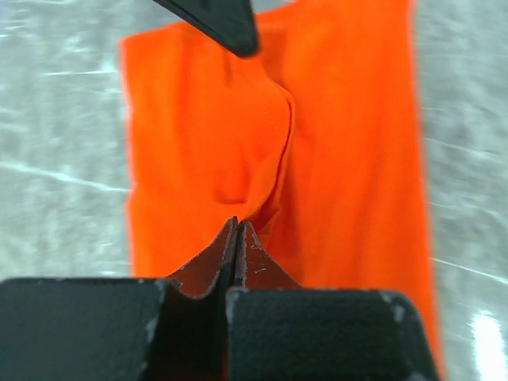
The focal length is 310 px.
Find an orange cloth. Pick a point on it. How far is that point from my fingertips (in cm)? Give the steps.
Where the fingertips would meet: at (240, 229), depth ≈ 14.9 cm
Orange cloth: at (294, 139), depth ≈ 23.2 cm
Forward = object depth - fingertip depth = 23.2 - 14.9 = 8.3 cm
Right of the fingertips ≈ 3.7 cm
Down from the fingertips ≈ -5.7 cm
Total distance = sqrt(forward^2 + right^2 + down^2) = sqrt(8.3^2 + 3.7^2 + (-5.7)^2) = 10.7 cm
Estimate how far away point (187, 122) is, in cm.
26.2
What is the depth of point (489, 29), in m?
0.211
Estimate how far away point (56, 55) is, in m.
0.355
